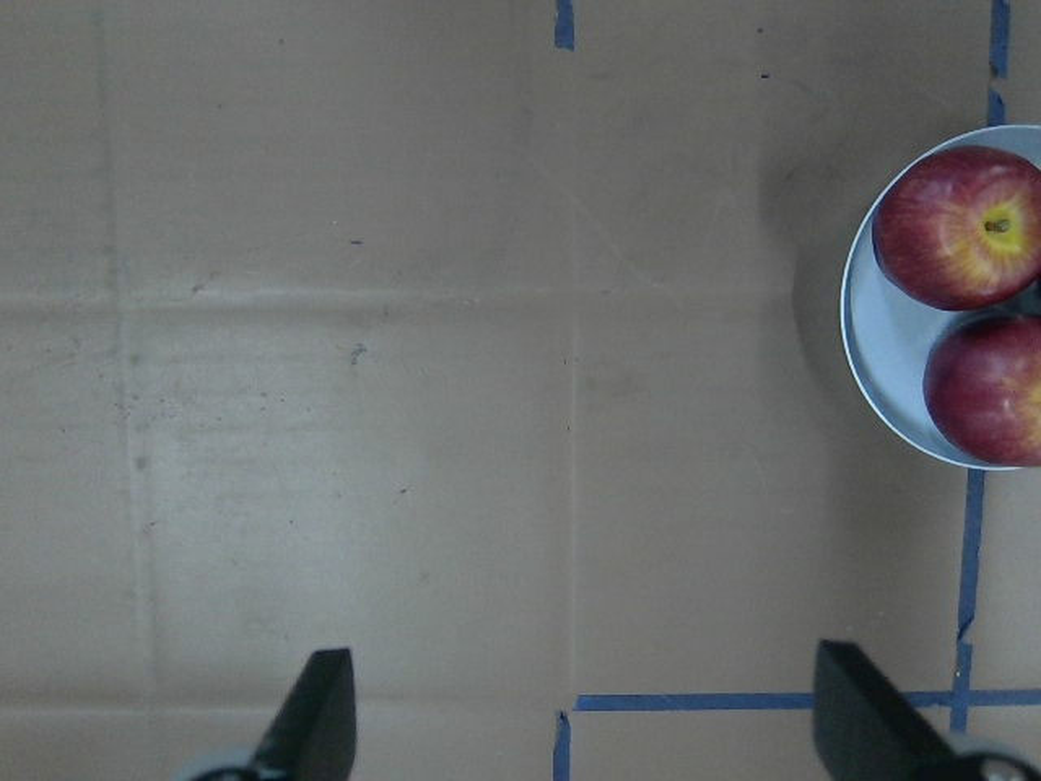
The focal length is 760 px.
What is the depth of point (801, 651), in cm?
44.6
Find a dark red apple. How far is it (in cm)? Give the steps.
Location: (955, 226)
Edges: (956, 147), (956, 309)
Span in the image = 309 - 147 = 162 px
Physical span ≈ 7.8 cm
Depth = focal length * physical span / span in the image = 760 * 7.8 / 162 = 36.6 cm
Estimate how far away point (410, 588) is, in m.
0.44
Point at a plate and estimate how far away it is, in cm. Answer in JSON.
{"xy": [890, 332], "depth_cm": 41.4}
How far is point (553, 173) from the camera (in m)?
0.41
